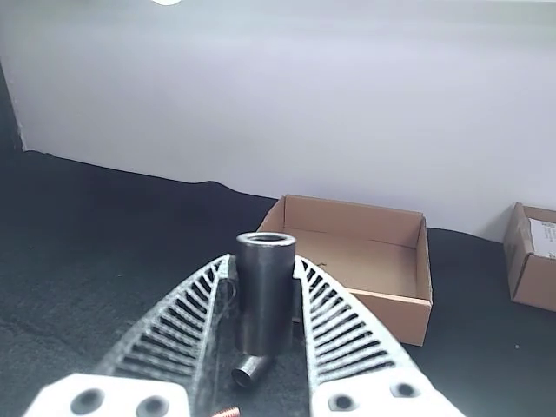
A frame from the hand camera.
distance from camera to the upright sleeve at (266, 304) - 4.7 inches
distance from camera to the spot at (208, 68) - 19.2 inches
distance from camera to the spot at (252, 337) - 4.8 inches
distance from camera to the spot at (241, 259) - 4.7 inches
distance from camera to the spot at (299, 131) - 19.0 inches
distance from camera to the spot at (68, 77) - 22.0 inches
